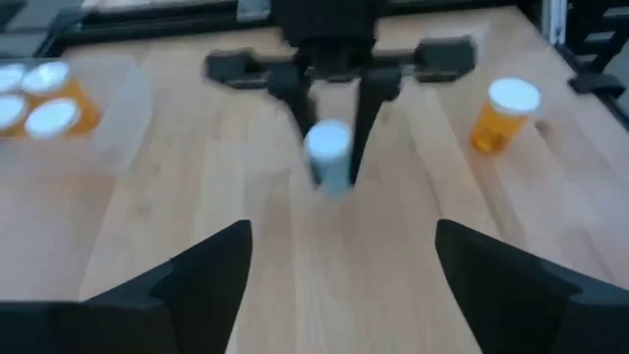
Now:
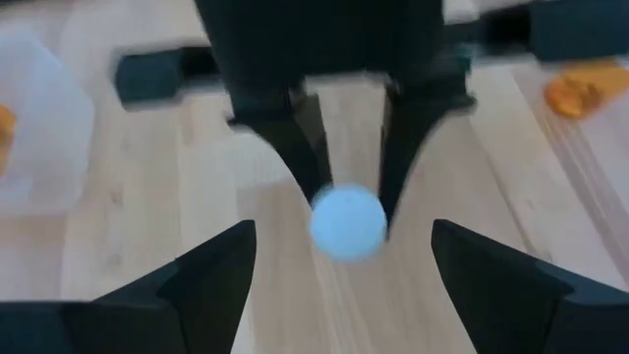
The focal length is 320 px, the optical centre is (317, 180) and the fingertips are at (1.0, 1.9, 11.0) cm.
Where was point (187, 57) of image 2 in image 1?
[247, 62]
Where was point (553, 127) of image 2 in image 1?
[474, 159]
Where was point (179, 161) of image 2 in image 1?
[207, 153]
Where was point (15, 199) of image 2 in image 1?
[84, 161]
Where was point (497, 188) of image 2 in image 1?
[434, 203]
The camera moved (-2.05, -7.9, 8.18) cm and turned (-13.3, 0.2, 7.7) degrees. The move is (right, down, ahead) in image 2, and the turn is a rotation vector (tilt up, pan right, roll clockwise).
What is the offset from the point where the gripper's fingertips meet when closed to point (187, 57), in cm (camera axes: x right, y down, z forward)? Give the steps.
Same point in image 1: (247, 62)
Lens distortion: small
Corrected for the turn = (247, 62) rotated by (13.3, -0.2, -7.7) degrees = (215, -19)
Parallax in y = -19 - 57 = -76 px
Pixels from centre = -19 - 180 = -199 px
Depth = (focal length * move down - pixels from centre * move ahead) / parallax = (320 * (-7.9) - (-199) * 8.18) / (-76) = (-2528 - (-1627.82)) / (-76) = -900.18 / (-76) = 11.8 cm
Right of the camera = (x - centre x) * depth / focal length = (187 - 317) * 11.8 / 320 = -4.8 cm
Down from the camera = (y - centre y) * depth / focal length = (57 - 180) * 11.8 / 320 = -4.5 cm
Offset = (right, down, depth) - fingertips = (-4.8, -4.5, 11.8) - (1.0, 1.9, 11.0) = (-5.8, -6.4, 0.8) cm
Between the fingers? no
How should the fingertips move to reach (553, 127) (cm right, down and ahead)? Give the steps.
Same point in image 1: (474, 159)
Lens distortion: small
Corrected for the turn = (474, 159) rotated by (13.3, -0.2, -7.7) degrees = (471, 60)
Parallax in x = 471 - 553 = -82 px
Pixels from centre = 471 - 317 = 154 px
Depth = (focal length * move right - pixels from centre * move ahead) / parallax = (320 * (-2.05) - 154 * 8.18) / (-82) = (-656 - 1259.72) / (-82) = -1915.72 / (-82) = 23.4 cm
Right of the camera ≈ 17.6 cm
Down from the camera ≈ -3.9 cm
Offset = (right, down, depth) - fingertips = (17.6, -3.9, 23.4) - (1.0, 1.9, 11.0) = (16.6, -5.8, 12.4) cm
Between the fingers? no
